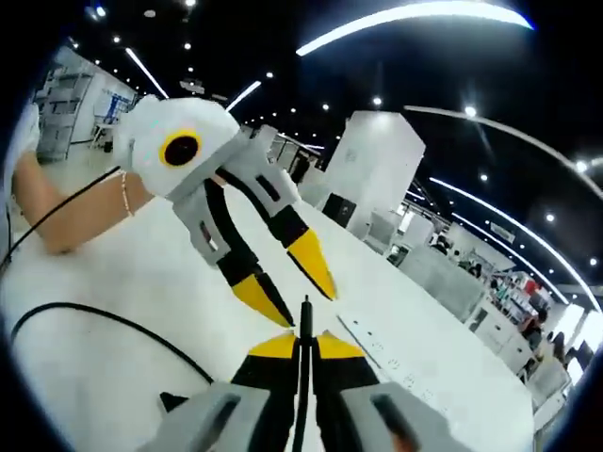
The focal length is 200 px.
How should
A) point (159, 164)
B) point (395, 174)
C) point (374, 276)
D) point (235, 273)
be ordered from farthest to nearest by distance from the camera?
point (395, 174) → point (374, 276) → point (235, 273) → point (159, 164)

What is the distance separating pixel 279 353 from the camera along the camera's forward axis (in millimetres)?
81

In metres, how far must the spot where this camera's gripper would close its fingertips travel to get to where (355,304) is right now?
0.30

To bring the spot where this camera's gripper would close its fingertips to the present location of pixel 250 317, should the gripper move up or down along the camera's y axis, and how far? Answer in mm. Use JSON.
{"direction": "down", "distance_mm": 48}

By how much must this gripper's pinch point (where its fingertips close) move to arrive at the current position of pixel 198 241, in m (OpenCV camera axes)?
(-0.091, -0.055, 0.008)

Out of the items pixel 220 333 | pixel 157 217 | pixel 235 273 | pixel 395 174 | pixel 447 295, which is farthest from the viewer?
pixel 395 174

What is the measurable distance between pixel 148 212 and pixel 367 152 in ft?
9.94

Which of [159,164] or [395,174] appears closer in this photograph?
[159,164]

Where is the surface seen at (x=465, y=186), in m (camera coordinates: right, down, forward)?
(3.962, -1.314, 3.535)

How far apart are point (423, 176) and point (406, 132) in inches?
107.61

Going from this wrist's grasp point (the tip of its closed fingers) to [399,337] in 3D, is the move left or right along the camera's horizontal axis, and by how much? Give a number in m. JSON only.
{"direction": "right", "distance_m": 0.180}

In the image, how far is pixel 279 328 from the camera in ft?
0.82

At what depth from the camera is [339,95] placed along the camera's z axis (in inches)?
119.18

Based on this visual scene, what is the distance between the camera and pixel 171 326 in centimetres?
16.8

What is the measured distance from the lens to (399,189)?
307.7 centimetres

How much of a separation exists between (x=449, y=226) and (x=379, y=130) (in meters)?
4.06

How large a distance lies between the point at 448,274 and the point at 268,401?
995 millimetres

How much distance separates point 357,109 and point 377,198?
201.4 centimetres

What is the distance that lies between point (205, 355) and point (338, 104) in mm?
4467

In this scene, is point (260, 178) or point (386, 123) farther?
point (386, 123)

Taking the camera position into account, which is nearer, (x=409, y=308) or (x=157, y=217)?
(x=157, y=217)

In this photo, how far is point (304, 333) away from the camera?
0.12 metres

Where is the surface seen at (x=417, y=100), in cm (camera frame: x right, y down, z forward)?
(170.2, -210.2, 204.8)

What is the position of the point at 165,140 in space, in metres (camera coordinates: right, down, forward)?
(-0.078, -0.056, 0.081)

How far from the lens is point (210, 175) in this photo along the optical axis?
132 mm

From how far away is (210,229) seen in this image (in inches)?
5.33

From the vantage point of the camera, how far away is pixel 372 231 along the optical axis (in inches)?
100.59
